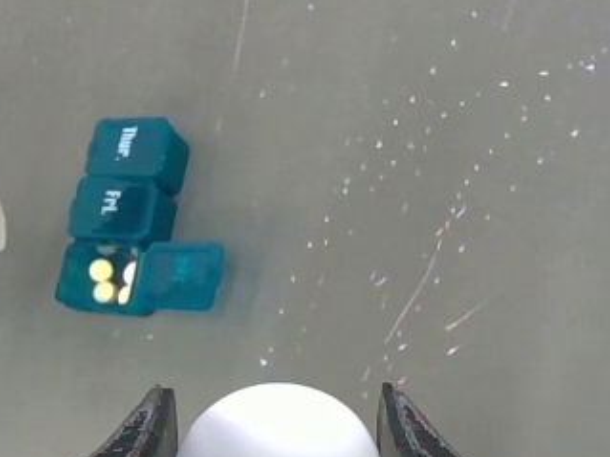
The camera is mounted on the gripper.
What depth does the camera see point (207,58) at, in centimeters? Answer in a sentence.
Seen from the camera, point (207,58) lies at a depth of 37.0 cm.
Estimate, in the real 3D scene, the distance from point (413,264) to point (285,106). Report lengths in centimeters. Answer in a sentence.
Taking depth into account, point (413,264) and point (285,106) are 9.9 cm apart.
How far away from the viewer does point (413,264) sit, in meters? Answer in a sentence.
Looking through the camera, point (413,264) is about 0.295 m away.
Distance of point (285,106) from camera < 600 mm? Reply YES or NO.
YES
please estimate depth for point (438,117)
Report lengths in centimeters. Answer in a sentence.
The depth of point (438,117) is 31.6 cm.
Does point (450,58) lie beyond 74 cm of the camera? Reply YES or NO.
NO
